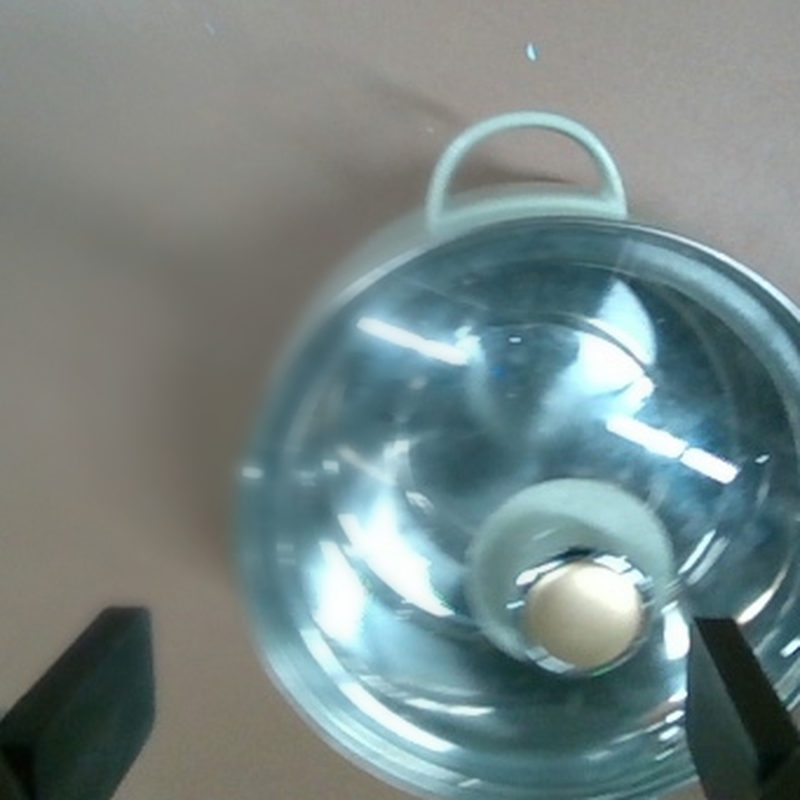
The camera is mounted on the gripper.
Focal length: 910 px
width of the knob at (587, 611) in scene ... 3.7 cm.
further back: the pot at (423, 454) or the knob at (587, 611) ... The pot.
